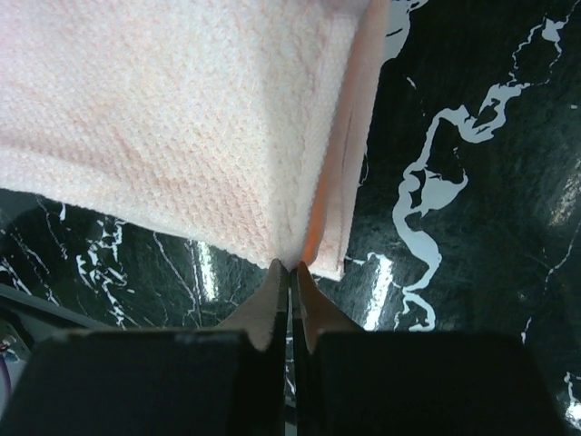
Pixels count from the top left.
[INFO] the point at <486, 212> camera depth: 13.6 cm
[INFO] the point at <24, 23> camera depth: 15.0 cm
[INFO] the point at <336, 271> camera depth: 17.4 cm
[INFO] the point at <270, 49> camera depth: 12.2 cm
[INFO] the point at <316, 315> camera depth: 8.7 cm
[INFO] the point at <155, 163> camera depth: 16.2 cm
